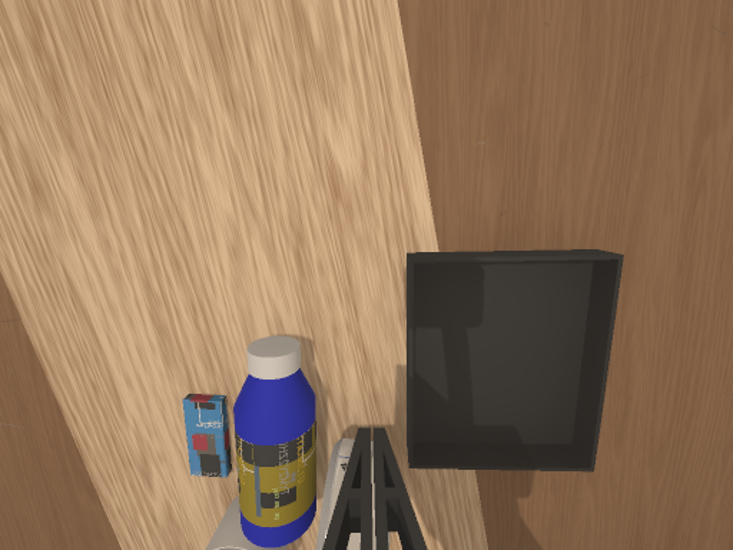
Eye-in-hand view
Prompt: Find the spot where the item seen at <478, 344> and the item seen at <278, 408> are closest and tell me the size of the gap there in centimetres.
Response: 5.7 centimeters

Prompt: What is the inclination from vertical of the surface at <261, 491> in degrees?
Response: 85 degrees

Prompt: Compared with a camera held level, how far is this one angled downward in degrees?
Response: 78 degrees

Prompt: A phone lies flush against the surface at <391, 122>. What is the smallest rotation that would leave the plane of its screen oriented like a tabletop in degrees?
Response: 0 degrees

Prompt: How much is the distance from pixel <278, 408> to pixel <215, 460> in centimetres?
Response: 9.4 centimeters

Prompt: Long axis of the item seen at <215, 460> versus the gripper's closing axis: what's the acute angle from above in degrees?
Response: 87 degrees

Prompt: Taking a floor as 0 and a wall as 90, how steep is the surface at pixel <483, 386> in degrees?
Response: 0 degrees

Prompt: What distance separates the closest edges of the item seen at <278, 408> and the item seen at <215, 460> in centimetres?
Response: 2.1 centimeters

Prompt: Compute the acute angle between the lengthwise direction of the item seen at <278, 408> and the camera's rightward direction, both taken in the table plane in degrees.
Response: 88 degrees

